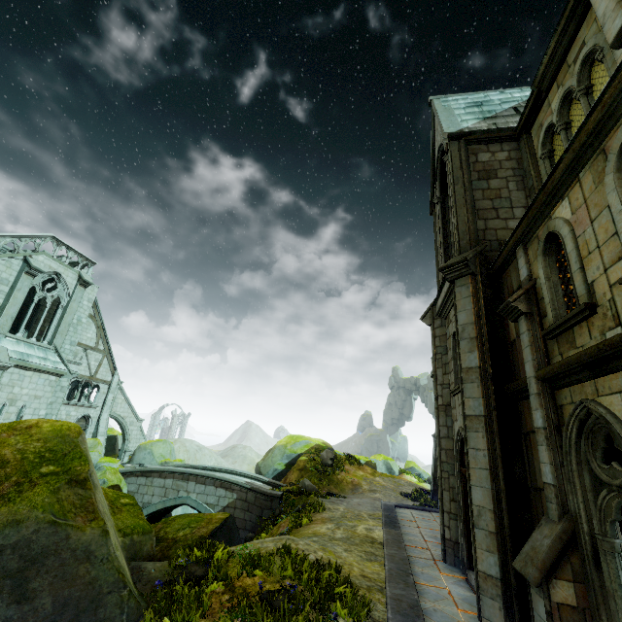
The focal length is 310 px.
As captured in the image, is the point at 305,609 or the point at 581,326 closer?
the point at 581,326

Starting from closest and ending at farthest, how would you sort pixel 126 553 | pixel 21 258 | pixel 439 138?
pixel 126 553
pixel 439 138
pixel 21 258

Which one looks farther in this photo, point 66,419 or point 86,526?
point 66,419

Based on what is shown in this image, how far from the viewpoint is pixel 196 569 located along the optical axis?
281 inches

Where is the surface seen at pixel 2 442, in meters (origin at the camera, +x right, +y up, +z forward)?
(-7.16, -3.06, 7.21)

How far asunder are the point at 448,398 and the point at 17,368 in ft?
71.8

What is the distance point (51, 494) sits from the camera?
21.0ft

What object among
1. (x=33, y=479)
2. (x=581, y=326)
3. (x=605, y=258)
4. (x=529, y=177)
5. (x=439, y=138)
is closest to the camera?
(x=605, y=258)

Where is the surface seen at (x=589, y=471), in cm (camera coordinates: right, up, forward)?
(479, -277, 536)

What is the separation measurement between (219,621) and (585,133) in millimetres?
10902

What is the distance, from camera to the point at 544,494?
6559 millimetres

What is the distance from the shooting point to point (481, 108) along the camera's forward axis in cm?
1345

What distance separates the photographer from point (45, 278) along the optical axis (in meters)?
19.4

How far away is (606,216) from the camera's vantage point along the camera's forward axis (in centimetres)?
492

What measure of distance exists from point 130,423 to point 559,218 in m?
35.3

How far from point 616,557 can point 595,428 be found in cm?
189

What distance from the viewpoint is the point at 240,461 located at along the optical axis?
6531 cm

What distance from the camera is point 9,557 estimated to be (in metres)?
5.34

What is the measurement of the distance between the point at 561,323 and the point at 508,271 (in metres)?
3.19

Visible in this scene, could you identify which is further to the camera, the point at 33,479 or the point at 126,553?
the point at 126,553

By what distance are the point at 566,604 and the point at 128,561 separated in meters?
8.94

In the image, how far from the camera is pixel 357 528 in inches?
527

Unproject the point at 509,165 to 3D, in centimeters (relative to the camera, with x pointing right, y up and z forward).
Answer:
(691, 506, 1082)
